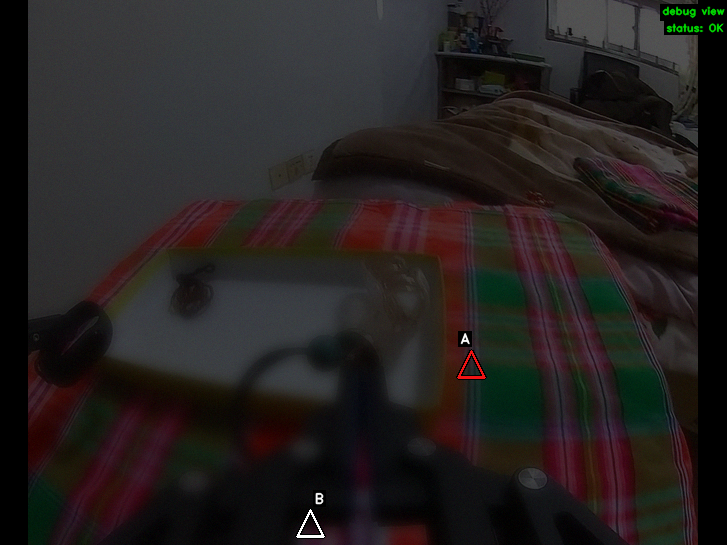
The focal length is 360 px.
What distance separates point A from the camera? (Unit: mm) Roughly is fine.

Around 235 mm.

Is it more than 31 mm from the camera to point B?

Yep.

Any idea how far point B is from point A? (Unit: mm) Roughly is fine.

Around 196 mm.

